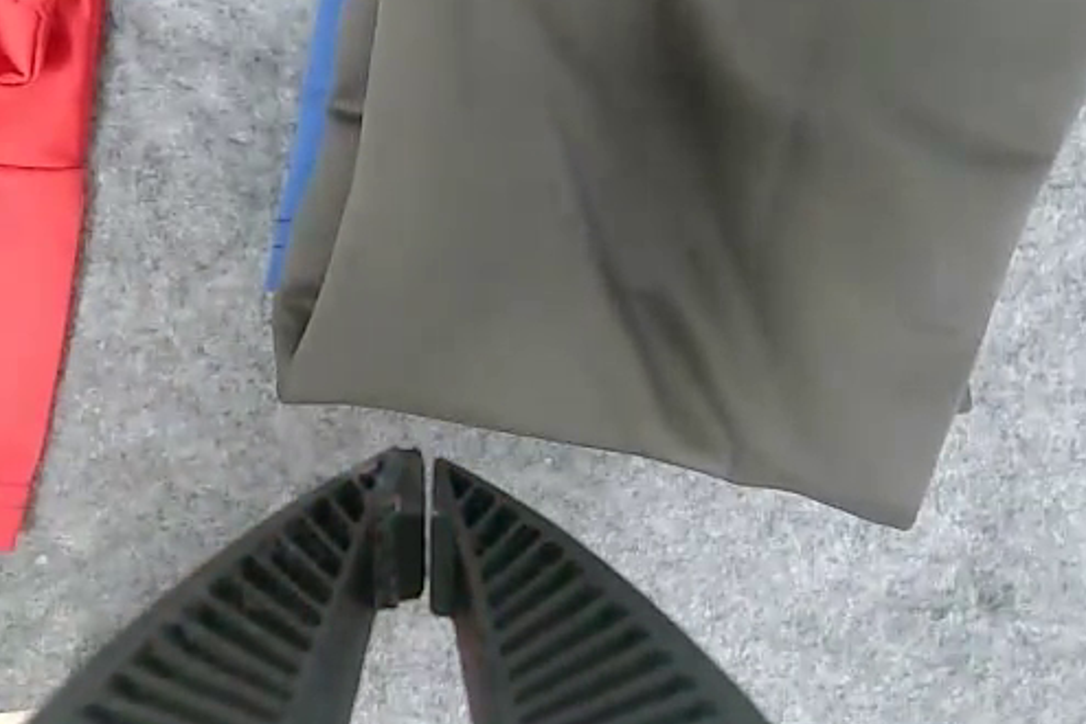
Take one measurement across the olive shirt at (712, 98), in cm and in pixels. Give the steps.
Actual size: about 14.4 cm
Opposite edges: (341, 22), (1048, 167)
Size in the image = sqrt((1048 - 341)^2 + (167 - 22)^2) = 722 px
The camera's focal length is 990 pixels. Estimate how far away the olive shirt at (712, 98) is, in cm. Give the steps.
Distance from the camera = focal length * actual size / size in the image = 990 * 14.4 / 722 = 19.7 cm
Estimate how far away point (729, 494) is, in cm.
29.4
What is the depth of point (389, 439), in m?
0.272
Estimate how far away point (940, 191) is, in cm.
19.2
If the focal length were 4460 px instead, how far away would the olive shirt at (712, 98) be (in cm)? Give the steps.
Distance from the camera = focal length * actual size / size in the image = 4460 * 14.4 / 722 = 89.0 cm
